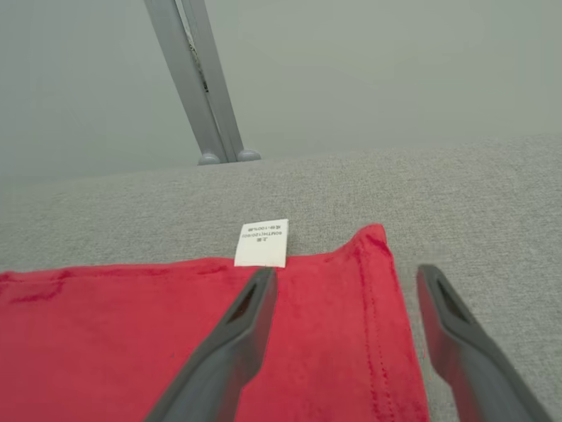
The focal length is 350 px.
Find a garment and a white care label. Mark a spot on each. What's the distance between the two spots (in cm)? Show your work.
Garment: at (57, 363), depth ≈ 15.3 cm
White care label: at (261, 243), depth ≈ 18.7 cm
Gap across the image ≈ 10.1 cm
Depth gap = 18.7 - 15.3 = 3.4 cm
Straight-line distance = sqrt(gap across the image^2 + depth gap^2) = sqrt(10.1^2 + 3.4^2) = 10.7 cm
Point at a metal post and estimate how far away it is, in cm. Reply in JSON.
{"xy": [195, 79], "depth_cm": 51.3}
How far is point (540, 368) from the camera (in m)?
0.139
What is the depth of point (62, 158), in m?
0.590
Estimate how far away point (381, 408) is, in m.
0.124
